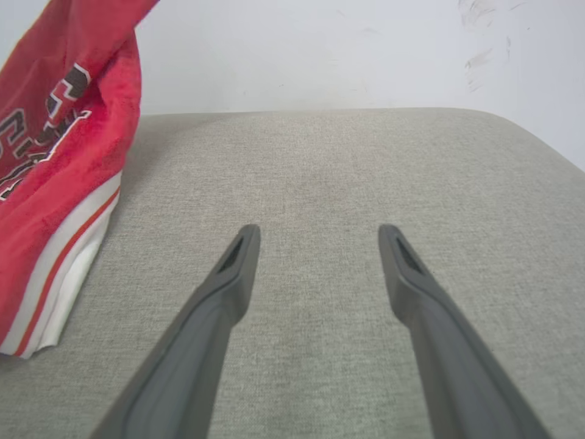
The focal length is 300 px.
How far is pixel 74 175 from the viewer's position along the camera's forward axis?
0.707ft

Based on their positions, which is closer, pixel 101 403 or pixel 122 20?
pixel 101 403

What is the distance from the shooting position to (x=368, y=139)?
1.030 ft

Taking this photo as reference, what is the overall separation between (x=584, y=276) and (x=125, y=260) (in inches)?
11.86

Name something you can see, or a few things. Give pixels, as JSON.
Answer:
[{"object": "garment", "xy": [18, 183]}]

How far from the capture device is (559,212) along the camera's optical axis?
22.3 cm

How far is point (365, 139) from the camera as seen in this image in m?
0.314

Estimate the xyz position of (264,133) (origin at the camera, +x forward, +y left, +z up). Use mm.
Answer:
(334, 31, 97)

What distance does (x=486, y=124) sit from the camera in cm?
35.8

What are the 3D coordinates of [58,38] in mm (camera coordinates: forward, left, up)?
(257, 201, 155)

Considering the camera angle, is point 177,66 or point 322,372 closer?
point 322,372

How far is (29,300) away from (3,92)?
0.197 m

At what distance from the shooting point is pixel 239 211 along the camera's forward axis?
0.225 meters

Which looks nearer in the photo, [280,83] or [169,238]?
[169,238]

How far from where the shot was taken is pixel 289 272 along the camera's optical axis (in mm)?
185

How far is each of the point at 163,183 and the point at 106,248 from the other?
7.4cm

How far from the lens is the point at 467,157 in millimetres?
284

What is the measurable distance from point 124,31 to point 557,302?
0.385 metres
